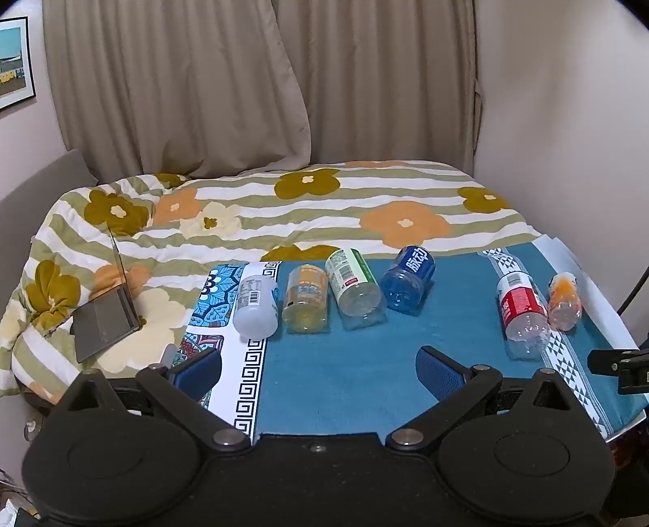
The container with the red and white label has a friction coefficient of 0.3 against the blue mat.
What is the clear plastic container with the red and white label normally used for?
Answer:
Holding a drink
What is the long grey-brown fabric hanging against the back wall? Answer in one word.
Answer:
Curtains
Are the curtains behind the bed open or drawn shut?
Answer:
The curtains are drawn shut.
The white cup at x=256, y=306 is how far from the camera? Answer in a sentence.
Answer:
In camera coordinates, the white cup at x=256, y=306 has a depth of 38.2 centimetres.
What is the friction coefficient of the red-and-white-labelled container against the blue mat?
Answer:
0.3
